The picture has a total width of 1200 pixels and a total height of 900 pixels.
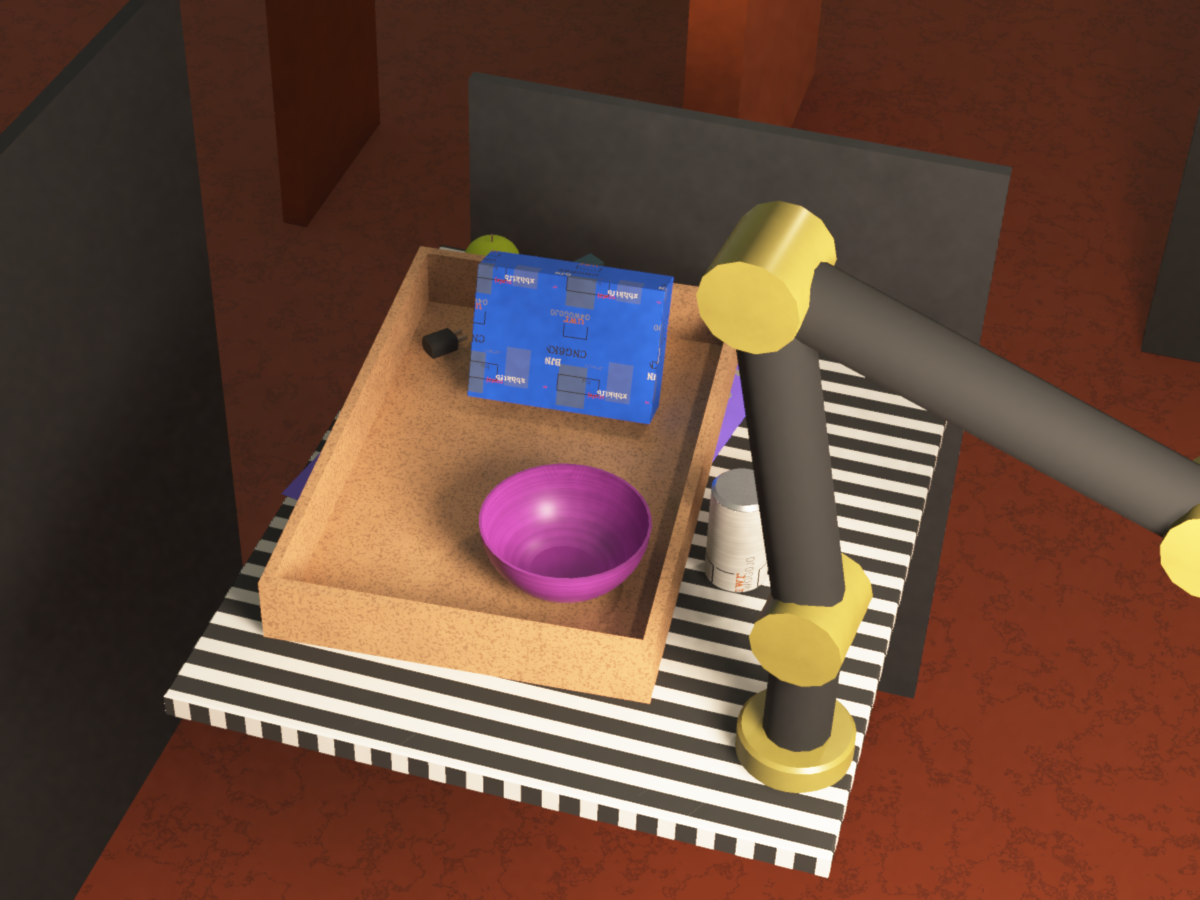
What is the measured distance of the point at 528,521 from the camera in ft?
7.368

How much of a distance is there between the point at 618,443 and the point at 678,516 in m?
0.220

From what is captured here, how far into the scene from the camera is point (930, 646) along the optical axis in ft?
10.592

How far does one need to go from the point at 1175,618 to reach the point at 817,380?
172.4 centimetres

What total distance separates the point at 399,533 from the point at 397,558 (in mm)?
39

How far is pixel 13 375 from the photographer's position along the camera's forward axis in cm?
235.2

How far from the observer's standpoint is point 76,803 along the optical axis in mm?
2764

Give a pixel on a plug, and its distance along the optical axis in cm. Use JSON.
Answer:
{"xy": [442, 342], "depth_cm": 248.1}

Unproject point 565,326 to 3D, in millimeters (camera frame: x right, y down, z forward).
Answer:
(-39, -138, 2355)

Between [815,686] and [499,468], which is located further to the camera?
[499,468]

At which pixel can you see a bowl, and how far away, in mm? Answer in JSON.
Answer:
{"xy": [565, 531], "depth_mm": 2254}

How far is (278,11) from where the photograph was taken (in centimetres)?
373.7

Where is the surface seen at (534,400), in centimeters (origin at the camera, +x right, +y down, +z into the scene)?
(-7.4, -5.6, 239.0)

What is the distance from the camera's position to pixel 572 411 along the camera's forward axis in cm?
238.6

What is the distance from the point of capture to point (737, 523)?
2.141m

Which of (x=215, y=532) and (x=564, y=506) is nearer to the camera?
(x=564, y=506)

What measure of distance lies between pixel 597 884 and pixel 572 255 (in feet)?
2.801

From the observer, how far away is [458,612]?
2.069 metres

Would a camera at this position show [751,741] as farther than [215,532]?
No
